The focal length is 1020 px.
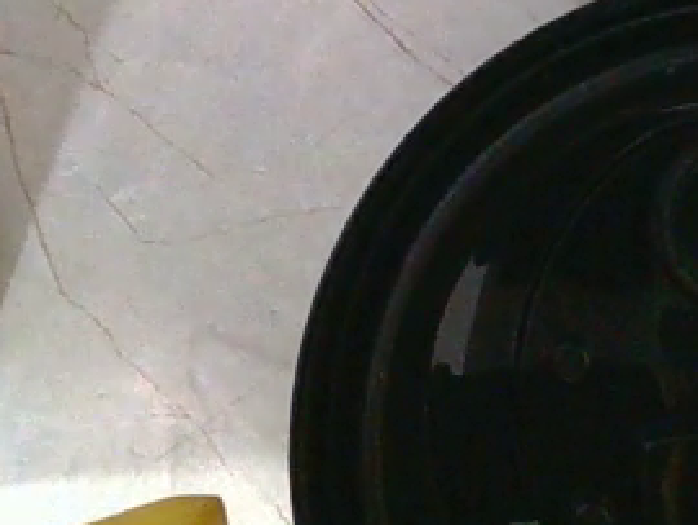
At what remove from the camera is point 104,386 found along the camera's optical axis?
5.10 inches

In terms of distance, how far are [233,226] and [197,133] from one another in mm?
12

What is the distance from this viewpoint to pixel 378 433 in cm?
10.0

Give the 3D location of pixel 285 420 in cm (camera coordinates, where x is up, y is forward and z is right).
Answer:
(-1.9, 12.5, -0.7)

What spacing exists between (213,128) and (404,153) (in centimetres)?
3.4

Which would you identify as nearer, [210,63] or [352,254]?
[352,254]

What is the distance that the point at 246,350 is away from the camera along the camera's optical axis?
12.5cm

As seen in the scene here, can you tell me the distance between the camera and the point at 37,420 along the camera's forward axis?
13.2 centimetres

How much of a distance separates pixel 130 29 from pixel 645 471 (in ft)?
0.25

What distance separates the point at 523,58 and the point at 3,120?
0.07 meters

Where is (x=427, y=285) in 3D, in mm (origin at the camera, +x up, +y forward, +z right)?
(-2, 99, 8)

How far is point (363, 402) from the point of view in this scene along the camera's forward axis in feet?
0.33

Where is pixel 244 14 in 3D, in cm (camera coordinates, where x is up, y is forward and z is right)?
(2.9, 11.7, -1.2)

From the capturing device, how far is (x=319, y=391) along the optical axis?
0.325 feet

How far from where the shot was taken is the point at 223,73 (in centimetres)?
11.9

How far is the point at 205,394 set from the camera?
0.13 metres

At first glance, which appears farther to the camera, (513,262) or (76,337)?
(76,337)

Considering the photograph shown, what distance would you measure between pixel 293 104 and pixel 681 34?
4.6 centimetres

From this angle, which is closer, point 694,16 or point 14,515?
point 694,16

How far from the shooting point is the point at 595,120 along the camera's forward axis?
96 mm
